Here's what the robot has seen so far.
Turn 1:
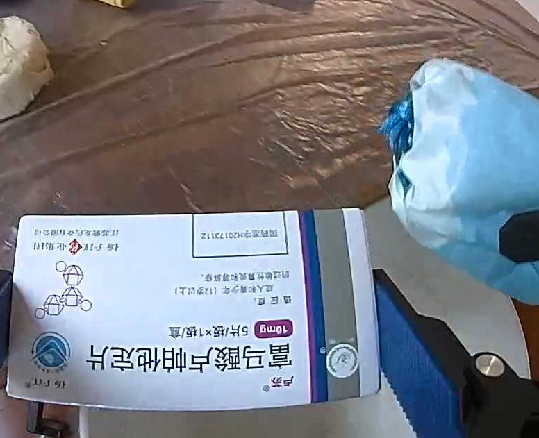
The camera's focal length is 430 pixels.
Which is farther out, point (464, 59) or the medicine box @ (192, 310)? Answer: point (464, 59)
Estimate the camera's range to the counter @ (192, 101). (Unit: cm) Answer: 18.5
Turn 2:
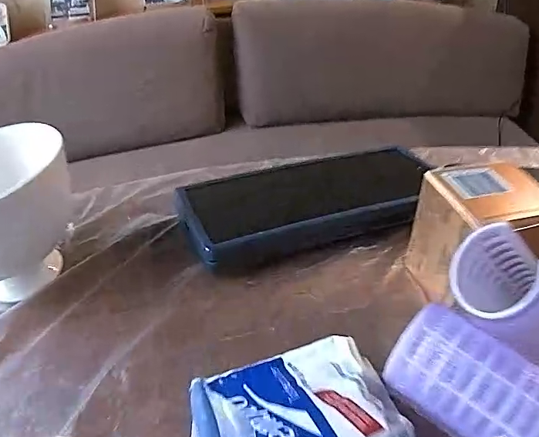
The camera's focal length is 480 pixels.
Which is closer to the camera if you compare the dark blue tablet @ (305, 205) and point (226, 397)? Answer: point (226, 397)
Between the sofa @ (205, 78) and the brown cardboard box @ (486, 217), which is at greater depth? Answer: sofa
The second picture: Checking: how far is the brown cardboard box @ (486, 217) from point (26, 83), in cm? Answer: 112.5
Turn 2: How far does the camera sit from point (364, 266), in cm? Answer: 22.4
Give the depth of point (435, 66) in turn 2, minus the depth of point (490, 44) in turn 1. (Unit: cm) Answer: 99.9
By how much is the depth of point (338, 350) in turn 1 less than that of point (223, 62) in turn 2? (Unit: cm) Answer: 109.3
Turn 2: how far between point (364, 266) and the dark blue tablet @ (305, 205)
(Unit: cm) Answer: 4.2
